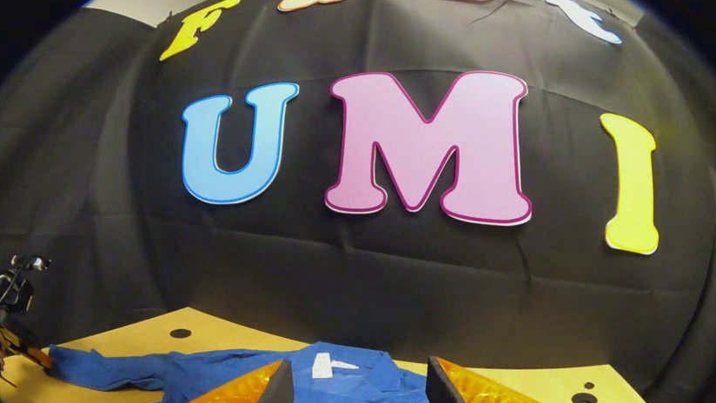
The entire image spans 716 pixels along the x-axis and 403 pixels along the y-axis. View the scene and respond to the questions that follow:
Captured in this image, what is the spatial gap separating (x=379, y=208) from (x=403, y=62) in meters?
0.32

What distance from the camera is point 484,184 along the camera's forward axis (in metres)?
0.40

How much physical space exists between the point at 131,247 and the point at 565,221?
1.06m

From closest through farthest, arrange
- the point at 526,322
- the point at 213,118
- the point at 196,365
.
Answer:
the point at 196,365 < the point at 526,322 < the point at 213,118

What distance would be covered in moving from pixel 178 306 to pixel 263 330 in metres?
0.32

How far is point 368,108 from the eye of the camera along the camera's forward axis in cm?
46.7

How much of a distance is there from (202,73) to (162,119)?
18.4 cm

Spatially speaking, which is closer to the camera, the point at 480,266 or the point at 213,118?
the point at 480,266

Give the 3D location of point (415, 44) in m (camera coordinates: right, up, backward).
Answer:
(0.110, 0.361, -0.463)

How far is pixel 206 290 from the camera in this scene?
1.923 feet

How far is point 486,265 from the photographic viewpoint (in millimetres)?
409

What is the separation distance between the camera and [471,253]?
41.7 cm

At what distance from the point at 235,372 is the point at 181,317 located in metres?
0.32

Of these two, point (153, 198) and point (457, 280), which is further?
point (153, 198)

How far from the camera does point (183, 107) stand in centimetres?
59.7

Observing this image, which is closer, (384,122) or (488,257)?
(488,257)

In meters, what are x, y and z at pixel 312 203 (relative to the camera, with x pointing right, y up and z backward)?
(-0.082, -0.003, -0.500)

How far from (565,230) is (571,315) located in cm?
18.2

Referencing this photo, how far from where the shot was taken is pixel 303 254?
50.7 centimetres

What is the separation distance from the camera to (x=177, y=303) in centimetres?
63.0

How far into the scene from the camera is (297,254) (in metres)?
0.51

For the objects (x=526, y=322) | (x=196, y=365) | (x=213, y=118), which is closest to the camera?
(x=196, y=365)

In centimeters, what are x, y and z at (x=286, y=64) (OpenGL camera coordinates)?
(-15.4, 35.5, -53.9)
